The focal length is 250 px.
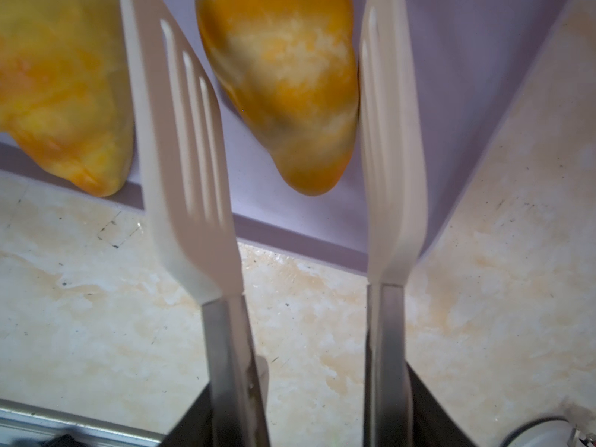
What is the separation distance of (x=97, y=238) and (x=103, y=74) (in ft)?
0.299

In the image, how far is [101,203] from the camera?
13.0 centimetres

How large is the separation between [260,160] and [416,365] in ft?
0.652

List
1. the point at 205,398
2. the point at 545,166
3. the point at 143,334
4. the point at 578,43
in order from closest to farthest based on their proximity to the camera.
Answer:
1. the point at 205,398
2. the point at 578,43
3. the point at 545,166
4. the point at 143,334

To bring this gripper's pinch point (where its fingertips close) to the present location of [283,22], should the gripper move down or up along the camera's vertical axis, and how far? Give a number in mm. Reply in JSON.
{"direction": "up", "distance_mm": 104}

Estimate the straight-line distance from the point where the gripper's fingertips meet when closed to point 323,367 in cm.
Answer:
12.2

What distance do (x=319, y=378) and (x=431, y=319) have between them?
0.326 ft

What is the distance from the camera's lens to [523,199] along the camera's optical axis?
15.3cm

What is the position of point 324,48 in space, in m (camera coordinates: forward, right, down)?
(0.076, 0.008, -0.051)

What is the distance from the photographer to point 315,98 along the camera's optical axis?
0.082m

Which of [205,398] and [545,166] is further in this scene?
[545,166]

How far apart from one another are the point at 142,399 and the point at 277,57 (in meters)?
0.243

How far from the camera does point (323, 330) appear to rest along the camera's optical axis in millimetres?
186

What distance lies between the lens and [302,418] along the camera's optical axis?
0.733 feet

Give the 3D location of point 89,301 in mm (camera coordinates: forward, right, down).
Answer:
(166, -131, 46)

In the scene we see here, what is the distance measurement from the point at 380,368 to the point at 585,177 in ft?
0.638

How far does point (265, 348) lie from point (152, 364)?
0.269ft

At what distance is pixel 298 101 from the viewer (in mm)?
83

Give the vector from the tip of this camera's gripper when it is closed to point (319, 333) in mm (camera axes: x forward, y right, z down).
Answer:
(92, 13, 28)

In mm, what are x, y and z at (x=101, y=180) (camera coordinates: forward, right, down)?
(113, -85, -18)

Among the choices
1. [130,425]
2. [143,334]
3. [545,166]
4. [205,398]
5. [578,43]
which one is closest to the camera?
[205,398]

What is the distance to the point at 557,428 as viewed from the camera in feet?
0.784

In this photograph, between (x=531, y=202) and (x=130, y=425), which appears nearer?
(x=531, y=202)

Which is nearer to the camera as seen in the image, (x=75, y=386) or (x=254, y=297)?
(x=254, y=297)

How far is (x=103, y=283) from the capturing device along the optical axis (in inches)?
6.37

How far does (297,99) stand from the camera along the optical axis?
0.082 m

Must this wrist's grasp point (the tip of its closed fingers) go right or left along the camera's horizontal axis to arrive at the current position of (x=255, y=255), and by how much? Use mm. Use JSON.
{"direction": "left", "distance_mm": 30}
